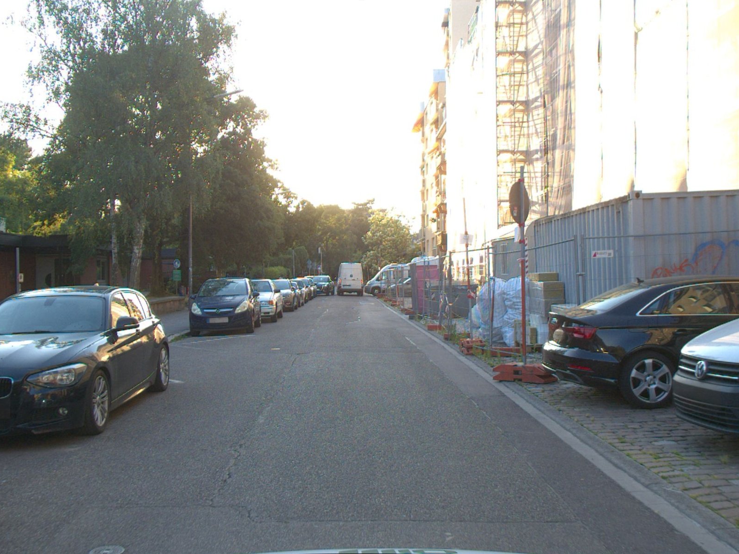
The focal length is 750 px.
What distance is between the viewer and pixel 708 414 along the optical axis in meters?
6.39

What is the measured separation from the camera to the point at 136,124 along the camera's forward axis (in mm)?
26458

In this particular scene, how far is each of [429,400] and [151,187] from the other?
19315 millimetres

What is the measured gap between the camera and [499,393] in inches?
387

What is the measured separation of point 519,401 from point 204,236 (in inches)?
1458

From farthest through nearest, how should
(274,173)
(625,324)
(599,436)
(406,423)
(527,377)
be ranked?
(274,173) > (527,377) > (625,324) > (406,423) > (599,436)

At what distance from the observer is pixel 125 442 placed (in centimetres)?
694

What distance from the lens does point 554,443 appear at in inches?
275

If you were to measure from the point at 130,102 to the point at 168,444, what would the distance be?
2116 cm

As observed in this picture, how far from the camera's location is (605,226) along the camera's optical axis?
12263 mm

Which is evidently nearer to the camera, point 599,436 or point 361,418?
point 599,436

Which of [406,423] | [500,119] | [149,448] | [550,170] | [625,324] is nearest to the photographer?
[149,448]

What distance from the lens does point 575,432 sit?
753cm

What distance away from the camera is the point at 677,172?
65.9 ft

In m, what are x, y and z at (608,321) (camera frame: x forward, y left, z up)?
(8.51, -2.72, -0.48)

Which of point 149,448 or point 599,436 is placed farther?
point 599,436

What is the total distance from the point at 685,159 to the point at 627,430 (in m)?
11.3

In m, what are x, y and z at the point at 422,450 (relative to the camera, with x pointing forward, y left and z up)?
(6.57, -0.47, -1.45)

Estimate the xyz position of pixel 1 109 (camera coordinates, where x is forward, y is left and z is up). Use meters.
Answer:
(25.80, 12.83, 5.57)

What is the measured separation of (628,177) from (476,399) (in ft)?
56.4

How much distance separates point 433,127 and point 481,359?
217 ft

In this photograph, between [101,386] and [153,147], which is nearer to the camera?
[101,386]

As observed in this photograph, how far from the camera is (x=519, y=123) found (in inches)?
1420
